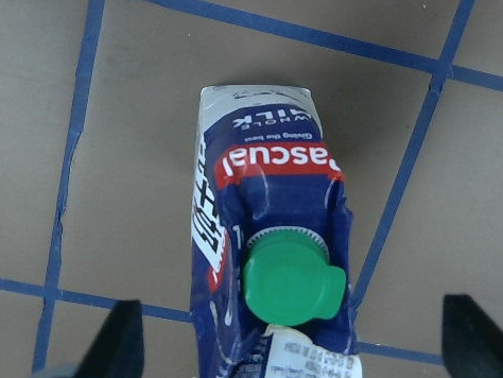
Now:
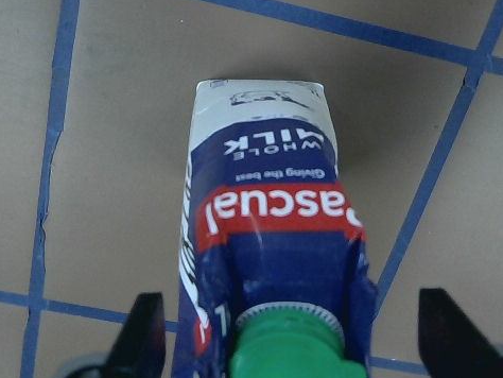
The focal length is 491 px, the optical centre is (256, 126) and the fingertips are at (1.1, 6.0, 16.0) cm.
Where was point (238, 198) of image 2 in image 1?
[247, 151]
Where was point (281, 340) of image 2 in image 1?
[283, 248]
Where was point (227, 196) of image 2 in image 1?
[239, 151]
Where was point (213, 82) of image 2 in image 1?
[216, 87]
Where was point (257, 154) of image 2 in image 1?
[259, 125]
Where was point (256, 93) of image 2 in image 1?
[254, 91]
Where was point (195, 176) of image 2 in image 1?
[210, 146]
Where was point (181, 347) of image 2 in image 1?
[197, 291]
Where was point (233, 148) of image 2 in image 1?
[240, 123]
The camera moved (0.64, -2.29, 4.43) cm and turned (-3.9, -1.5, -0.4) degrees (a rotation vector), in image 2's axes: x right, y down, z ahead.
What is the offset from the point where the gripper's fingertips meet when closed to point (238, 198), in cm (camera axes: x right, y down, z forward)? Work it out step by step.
Match in image 1: (247, 151)
Lens distortion: small
Without the rotation = (247, 151) rotated by (3.9, 1.5, 0.4) degrees = (260, 118)
Disparity in y = 118 - 198 = -80 px
Pixels from centre = 118 - 126 = -8 px
Depth = (focal length * move down - pixels from centre * move ahead) / disparity = (491 * (-2.29) - (-8) * 4.43) / (-80) = (-1124.39 - (-35.44)) / (-80) = -1088.95 / (-80) = 13.6 cm
Right of the camera = (x - centre x) * depth / focal length = (238 - 256) * 13.6 / 491 = -0.5 cm
Down from the camera = (y - centre y) * depth / focal length = (198 - 126) * 13.6 / 491 = 2.0 cm
From the fingertips = (right, down, depth) - fingertips = (-0.5, 2.0, 13.6) - (1.1, 6.0, 16.0) = (-1.6, -4.0, -2.4) cm
Between the fingers? no
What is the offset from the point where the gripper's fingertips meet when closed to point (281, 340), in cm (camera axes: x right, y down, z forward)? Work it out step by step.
Match in image 1: (283, 248)
Lens distortion: small
Without the rotation = (283, 248) rotated by (3.9, 1.5, 0.4) degrees = (295, 213)
Disparity in y = 213 - 340 = -127 px
Pixels from centre = 213 - 126 = 87 px
Depth = (focal length * move down - pixels from centre * move ahead) / disparity = (491 * (-2.29) - 87 * 4.43) / (-127) = (-1124.39 - 385.41) / (-127) = -1509.8 / (-127) = 11.9 cm
Right of the camera = (x - centre x) * depth / focal length = (281 - 256) * 11.9 / 491 = 0.6 cm
Down from the camera = (y - centre y) * depth / focal length = (340 - 126) * 11.9 / 491 = 5.2 cm
From the fingertips = (right, down, depth) - fingertips = (0.6, 5.2, 11.9) - (1.1, 6.0, 16.0) = (-0.5, -0.8, -4.1) cm
Between the fingers? maybe
